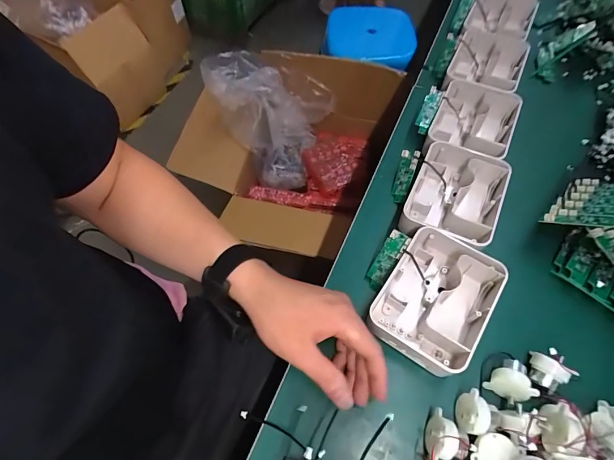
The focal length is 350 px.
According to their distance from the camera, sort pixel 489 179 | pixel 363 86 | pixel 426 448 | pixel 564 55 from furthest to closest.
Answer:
1. pixel 363 86
2. pixel 564 55
3. pixel 489 179
4. pixel 426 448

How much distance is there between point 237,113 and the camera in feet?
2.91

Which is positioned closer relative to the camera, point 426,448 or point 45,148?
point 45,148

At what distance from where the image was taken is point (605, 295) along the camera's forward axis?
0.37 metres

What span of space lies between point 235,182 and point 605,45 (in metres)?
0.95

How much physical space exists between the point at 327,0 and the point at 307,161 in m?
1.20

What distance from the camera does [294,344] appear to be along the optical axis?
0.29 metres

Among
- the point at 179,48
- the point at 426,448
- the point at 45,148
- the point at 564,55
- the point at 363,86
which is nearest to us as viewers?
the point at 45,148

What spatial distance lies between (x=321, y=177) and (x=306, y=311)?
71.3cm

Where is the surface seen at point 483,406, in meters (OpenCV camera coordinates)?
(0.157, 0.157, 0.311)

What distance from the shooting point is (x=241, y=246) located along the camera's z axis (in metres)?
0.35

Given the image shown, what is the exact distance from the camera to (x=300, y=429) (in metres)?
0.33

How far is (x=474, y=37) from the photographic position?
544 millimetres

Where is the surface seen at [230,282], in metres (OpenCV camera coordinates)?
(-0.070, 0.049, 0.320)

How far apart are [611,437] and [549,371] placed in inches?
2.39

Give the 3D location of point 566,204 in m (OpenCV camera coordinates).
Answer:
(0.291, -0.029, 0.391)

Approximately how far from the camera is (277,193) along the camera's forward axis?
39.24 inches

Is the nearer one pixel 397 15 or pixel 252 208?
pixel 252 208

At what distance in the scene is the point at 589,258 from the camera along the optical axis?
0.38 metres

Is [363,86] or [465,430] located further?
[363,86]

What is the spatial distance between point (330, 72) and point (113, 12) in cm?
95.0

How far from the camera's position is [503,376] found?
0.32 m

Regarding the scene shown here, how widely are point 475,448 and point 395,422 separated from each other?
0.224ft
